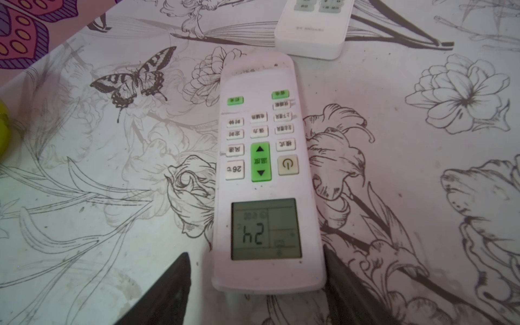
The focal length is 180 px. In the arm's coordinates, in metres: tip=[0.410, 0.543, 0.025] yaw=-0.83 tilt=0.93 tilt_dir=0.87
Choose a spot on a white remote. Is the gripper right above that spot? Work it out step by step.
White remote: at (268, 249)
Going straight down, the gripper lands at: (253, 262)
Gap right in the picture ≈ 0.009 m
Gap up in the picture ≈ 0.005 m
Picture right, in the arm's axes = (cos(yaw), sin(yaw)) = (cos(-0.83), sin(-0.83)) = (0.675, -0.738)
Picture up, in the arm's axes = (-sin(yaw), cos(yaw)) = (0.738, 0.675)
Move = gap right · picture right + gap up · picture up = 0.009 · (0.675, -0.738) + 0.005 · (0.738, 0.675) = (0.010, -0.003) m
Goal = tip + move = (0.410, 0.543) + (0.010, -0.003) = (0.420, 0.540) m
Distance to move = √(0.010² + (-0.003)²) = 0.010 m
Lined up (within 0.02 m)? 0.010 < 0.02, so yes
